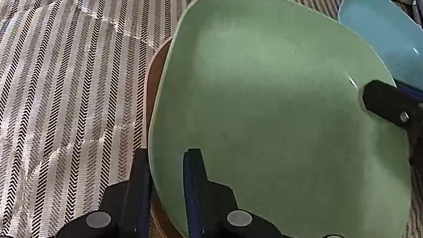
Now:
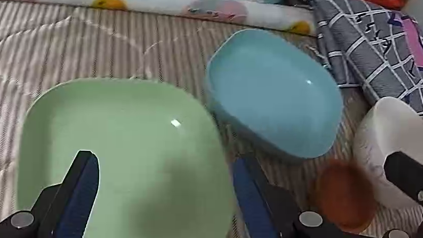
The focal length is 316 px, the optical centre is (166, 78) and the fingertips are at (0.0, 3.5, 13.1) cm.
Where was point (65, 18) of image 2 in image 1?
out of view
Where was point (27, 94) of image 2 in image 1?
[128, 35]
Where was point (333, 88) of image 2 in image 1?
out of view
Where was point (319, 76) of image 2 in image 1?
out of view
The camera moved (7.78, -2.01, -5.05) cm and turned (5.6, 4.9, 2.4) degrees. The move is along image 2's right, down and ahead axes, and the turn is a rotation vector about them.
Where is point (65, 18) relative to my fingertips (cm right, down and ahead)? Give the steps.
Match in image 1: out of view, so can't triangulate
Depth by eye: about 32.8 cm
Right of the camera: about -11.0 cm
Down from the camera: about -6.5 cm
Offset = (right, down, depth) - fingertips = (-11.0, -6.5, 32.8) - (0.0, 3.5, 13.1) = (-11.0, -10.0, 19.7) cm
Between the fingers? no
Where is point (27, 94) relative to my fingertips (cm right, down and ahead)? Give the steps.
Match in image 1: (128, 35)
Lens distortion: too large to triangulate
Depth by eye: about 25.7 cm
Right of the camera: about -12.1 cm
Down from the camera: about 1.3 cm
Offset = (right, down, depth) - fingertips = (-12.1, 1.3, 25.7) - (0.0, 3.5, 13.1) = (-12.1, -2.2, 12.6) cm
Between the fingers? no
